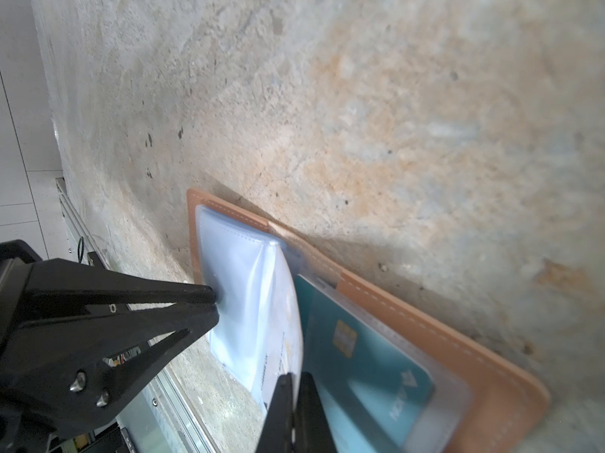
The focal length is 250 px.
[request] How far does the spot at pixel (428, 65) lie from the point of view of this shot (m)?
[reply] 0.071 metres
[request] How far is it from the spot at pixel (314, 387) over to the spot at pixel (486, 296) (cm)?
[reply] 5.8 centimetres
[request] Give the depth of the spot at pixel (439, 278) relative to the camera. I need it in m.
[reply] 0.078 metres
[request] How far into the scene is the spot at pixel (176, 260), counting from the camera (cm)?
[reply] 20.1 centimetres
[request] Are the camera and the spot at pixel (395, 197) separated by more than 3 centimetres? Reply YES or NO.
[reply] YES
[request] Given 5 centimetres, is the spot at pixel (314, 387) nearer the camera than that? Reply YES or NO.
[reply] NO
